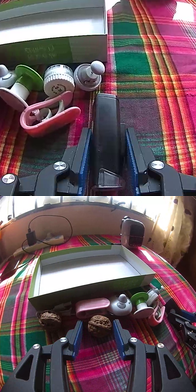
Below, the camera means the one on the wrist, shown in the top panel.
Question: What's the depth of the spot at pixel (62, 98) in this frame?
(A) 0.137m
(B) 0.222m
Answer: A

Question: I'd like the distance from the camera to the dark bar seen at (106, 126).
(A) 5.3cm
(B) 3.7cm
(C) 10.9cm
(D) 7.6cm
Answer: C

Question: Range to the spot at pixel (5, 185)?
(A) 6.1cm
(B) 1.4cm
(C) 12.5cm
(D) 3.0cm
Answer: A

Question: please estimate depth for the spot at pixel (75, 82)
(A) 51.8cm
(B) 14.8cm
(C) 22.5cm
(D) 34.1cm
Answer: B

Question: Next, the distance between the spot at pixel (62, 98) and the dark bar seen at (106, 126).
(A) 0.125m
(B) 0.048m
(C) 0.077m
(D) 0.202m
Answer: B

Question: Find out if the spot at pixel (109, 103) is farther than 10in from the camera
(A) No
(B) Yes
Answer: A

